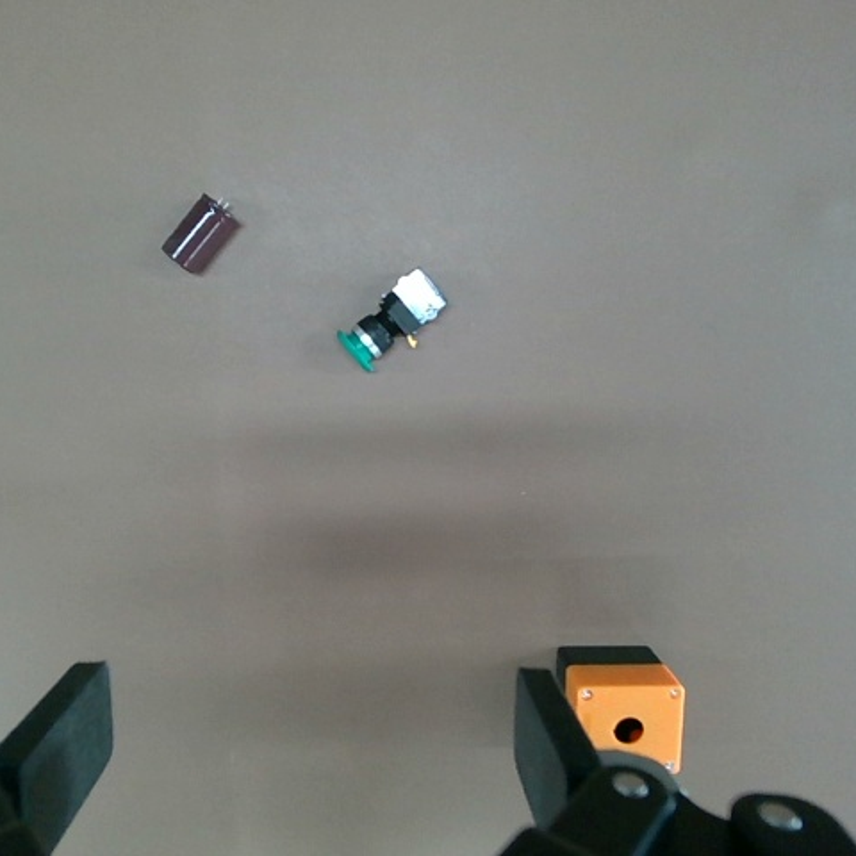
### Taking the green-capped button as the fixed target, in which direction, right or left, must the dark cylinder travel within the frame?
right

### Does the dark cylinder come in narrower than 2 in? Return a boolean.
true

